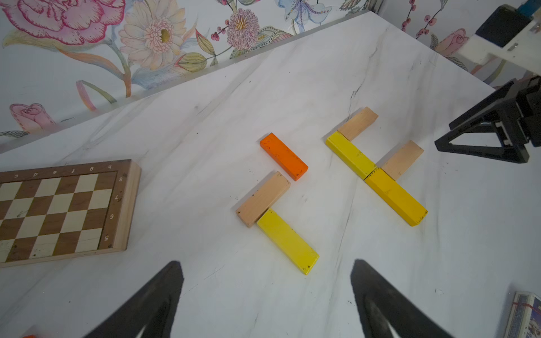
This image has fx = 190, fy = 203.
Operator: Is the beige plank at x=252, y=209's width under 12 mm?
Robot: No.
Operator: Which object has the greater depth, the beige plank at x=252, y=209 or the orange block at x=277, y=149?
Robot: The orange block.
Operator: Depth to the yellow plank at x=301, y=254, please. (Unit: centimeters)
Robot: 24.9 cm.
